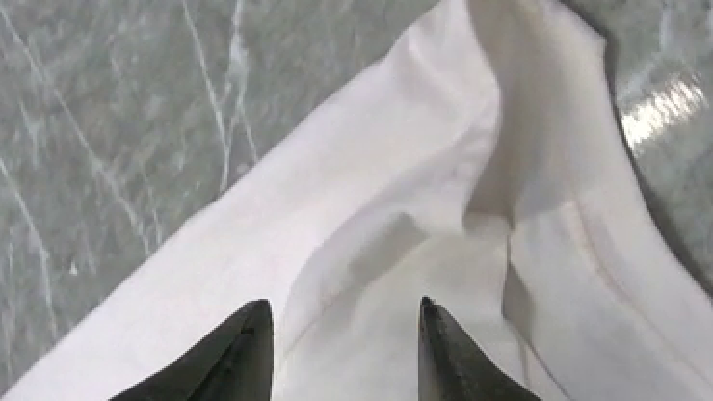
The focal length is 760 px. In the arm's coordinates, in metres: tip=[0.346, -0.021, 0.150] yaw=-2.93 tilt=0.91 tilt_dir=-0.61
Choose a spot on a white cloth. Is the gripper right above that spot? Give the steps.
White cloth: at (463, 178)
Where the gripper would land: (633, 199)
Offset right in the image ≈ -0.040 m
Offset up in the image ≈ 0.008 m
Image right, in the arm's axes = (cos(yaw), sin(yaw)) = (cos(-2.93), sin(-2.93)) = (-0.978, -0.210)
Image up, in the arm's axes = (-sin(yaw), cos(yaw)) = (0.210, -0.978)
Move = offset right · image right + offset up · image up = -0.040 · (-0.978, -0.210) + 0.008 · (0.210, -0.978) = (0.041, 0.001) m
Target = tip + move = (0.346, -0.021) + (0.041, 0.001) = (0.387, -0.020) m
Length of the move = √(0.041² + 0.001²) = 0.041 m
Lined up (within 0.02 m)? 0.041 ≥ 0.02, so no
